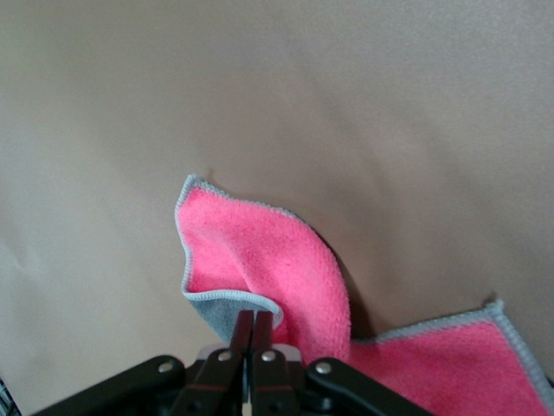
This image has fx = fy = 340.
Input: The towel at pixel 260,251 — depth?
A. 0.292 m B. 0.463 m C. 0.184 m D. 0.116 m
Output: C
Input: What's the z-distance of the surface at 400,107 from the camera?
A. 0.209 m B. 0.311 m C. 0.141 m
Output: C
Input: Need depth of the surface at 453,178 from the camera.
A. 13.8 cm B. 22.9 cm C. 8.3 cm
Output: A
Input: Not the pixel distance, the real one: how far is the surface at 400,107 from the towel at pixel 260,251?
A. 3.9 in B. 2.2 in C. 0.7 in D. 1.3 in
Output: A
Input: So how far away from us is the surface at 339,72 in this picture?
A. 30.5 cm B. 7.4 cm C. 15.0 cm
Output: C
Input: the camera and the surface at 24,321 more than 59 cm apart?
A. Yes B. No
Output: B
